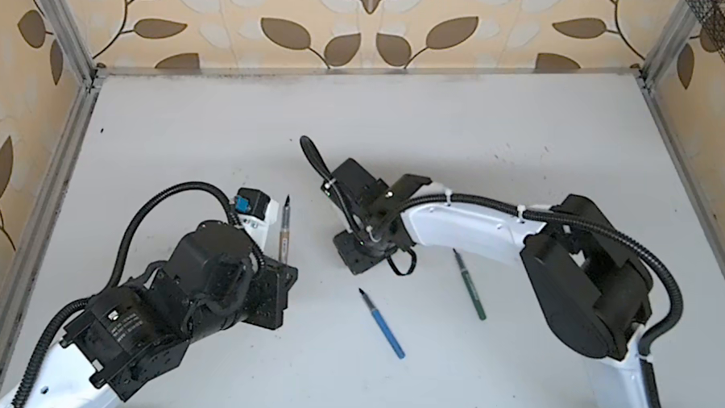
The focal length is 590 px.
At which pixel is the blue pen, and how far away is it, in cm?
(383, 325), 88.5 cm
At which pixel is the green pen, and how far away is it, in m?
(482, 315), 0.899 m
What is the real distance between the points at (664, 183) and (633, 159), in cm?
6.7
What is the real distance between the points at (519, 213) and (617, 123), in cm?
68.6
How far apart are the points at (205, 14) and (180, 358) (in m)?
0.76
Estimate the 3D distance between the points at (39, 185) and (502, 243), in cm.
89.4
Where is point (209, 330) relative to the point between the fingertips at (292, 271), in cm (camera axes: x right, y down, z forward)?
-7.0, 2.0, -16.4
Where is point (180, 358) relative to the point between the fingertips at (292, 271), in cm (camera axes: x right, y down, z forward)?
-8.7, 2.9, -20.9
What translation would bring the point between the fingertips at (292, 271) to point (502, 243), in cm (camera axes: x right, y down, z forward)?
21.4, -6.6, -16.7
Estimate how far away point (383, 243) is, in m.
0.71
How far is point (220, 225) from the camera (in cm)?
57.0
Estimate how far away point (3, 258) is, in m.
0.99
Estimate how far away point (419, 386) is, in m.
0.84
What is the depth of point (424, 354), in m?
0.86
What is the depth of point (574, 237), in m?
0.58
